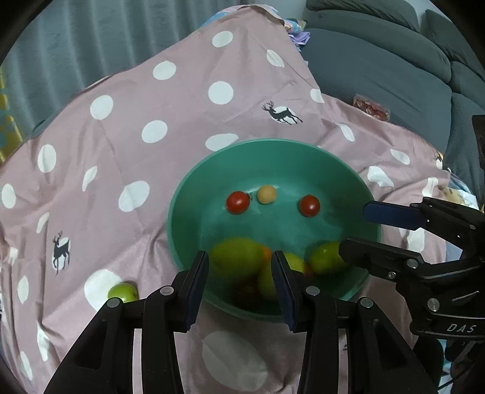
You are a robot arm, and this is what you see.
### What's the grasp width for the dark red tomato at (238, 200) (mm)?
Approximately 30 mm.

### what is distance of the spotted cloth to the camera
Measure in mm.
Depth: 321 mm.

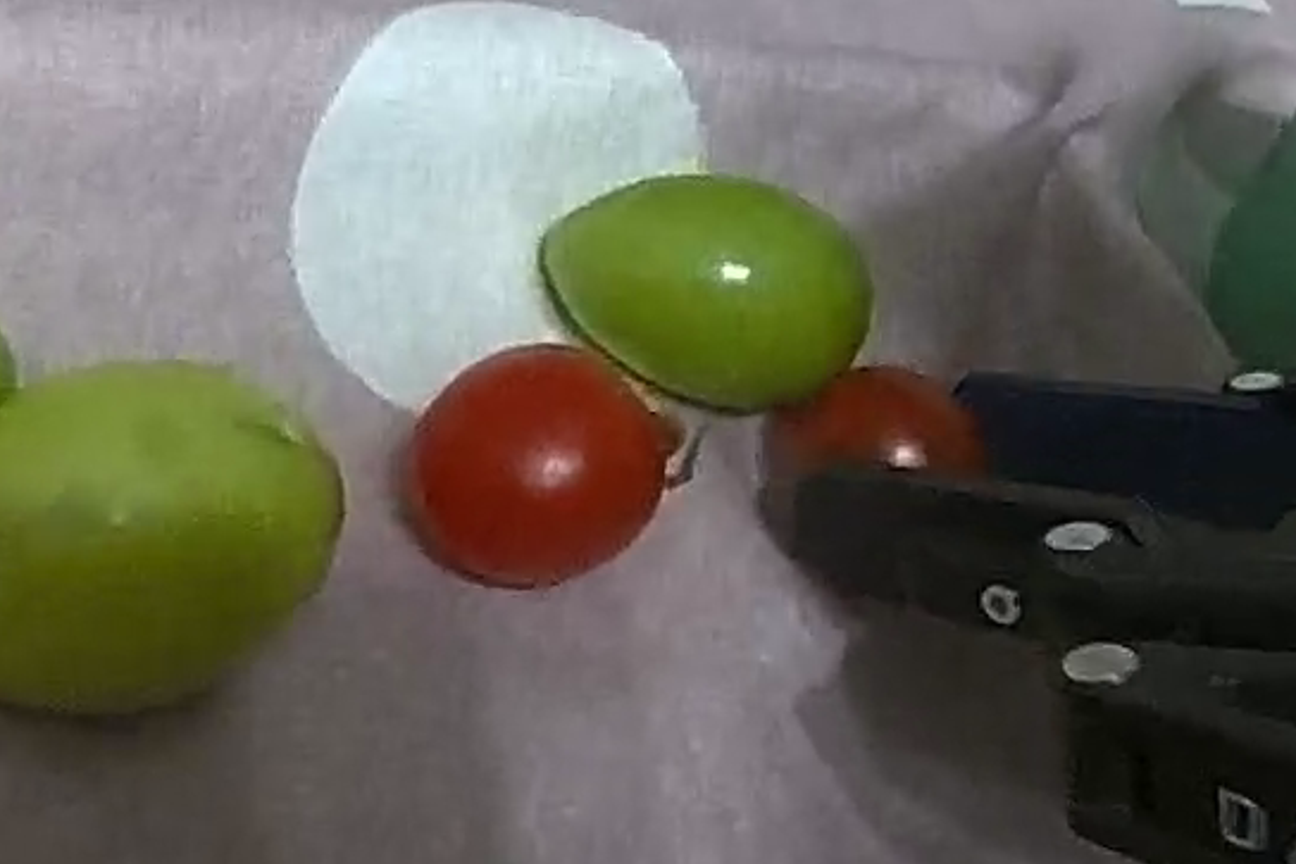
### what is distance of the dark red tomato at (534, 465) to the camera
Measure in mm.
Depth: 170 mm.

